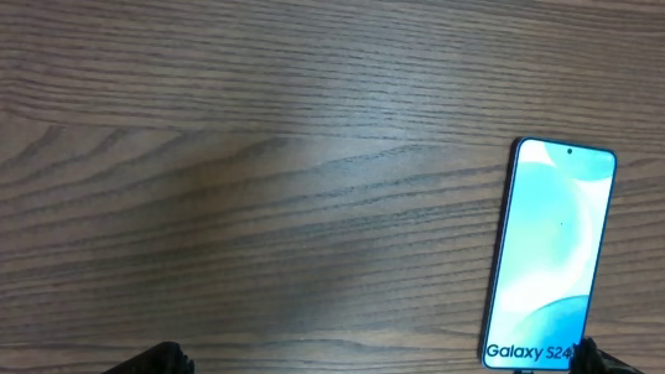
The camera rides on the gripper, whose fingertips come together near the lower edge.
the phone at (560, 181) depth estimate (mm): 265
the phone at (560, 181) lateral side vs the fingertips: right
